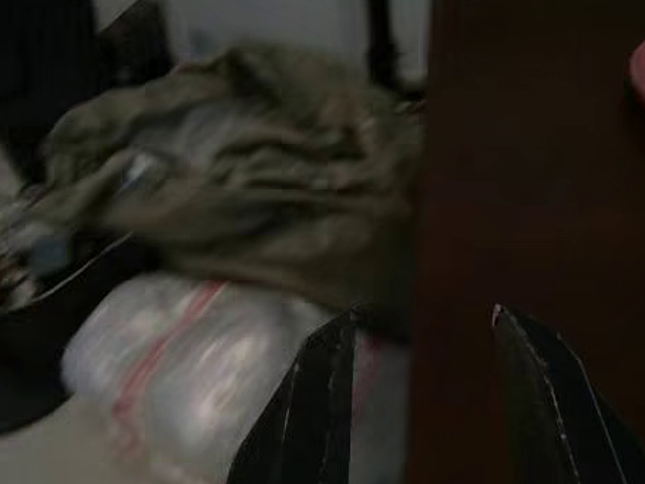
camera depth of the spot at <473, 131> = 35.3 centimeters
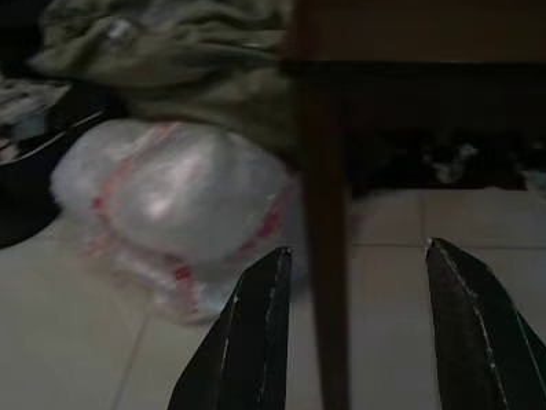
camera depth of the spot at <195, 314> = 105.7 centimeters
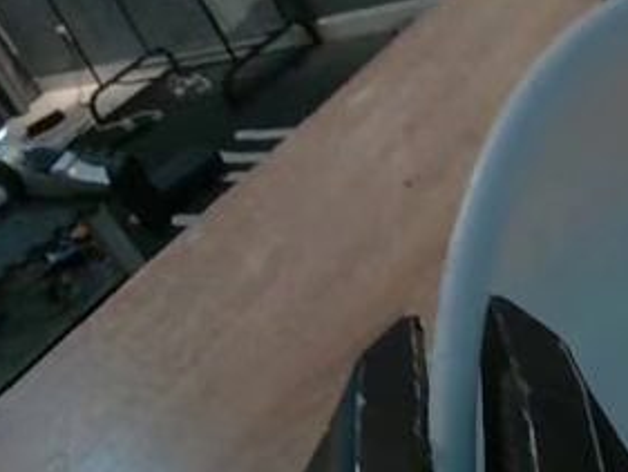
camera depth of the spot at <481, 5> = 73.0 centimeters
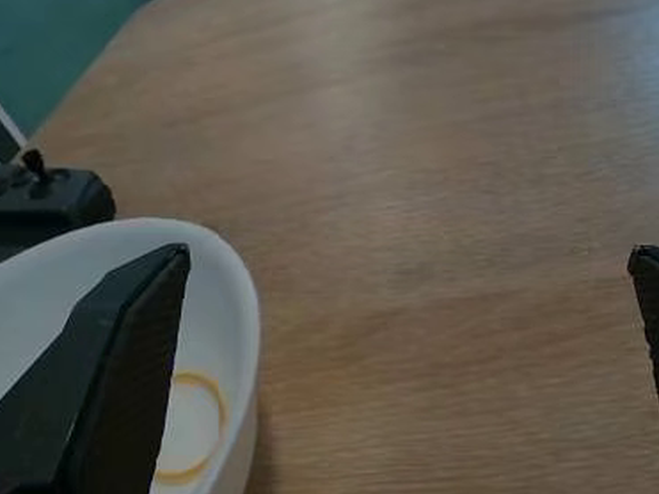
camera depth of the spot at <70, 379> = 7.6 centimeters
